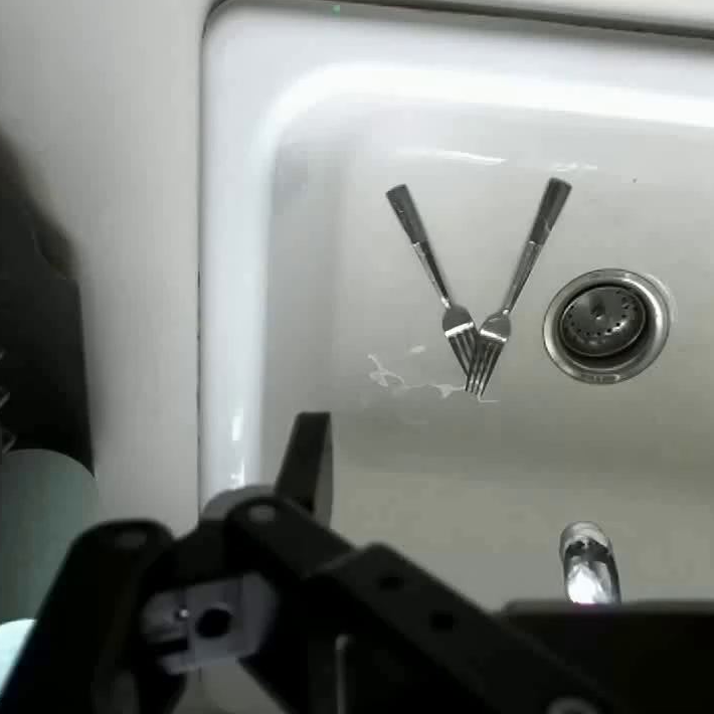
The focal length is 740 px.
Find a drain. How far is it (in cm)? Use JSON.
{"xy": [609, 310], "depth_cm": 56.0}
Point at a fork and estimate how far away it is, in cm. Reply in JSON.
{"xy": [493, 335], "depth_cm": 59.8}
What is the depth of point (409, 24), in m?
0.425
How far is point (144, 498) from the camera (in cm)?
57.0
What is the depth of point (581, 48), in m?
0.422
